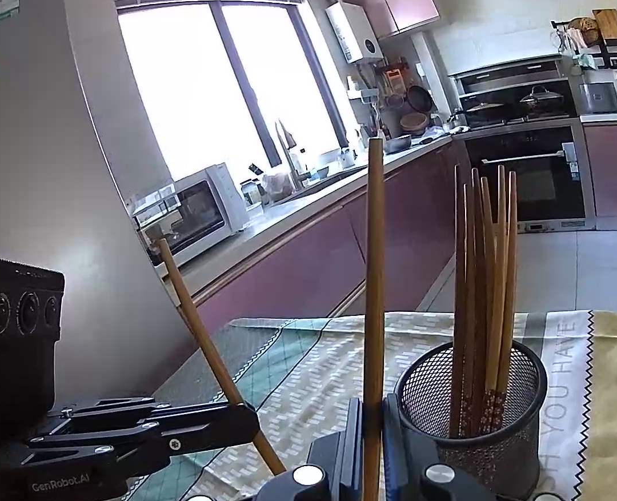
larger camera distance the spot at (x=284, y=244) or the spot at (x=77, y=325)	spot at (x=284, y=244)
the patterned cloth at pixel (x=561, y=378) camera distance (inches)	9.1
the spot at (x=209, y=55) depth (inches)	69.3
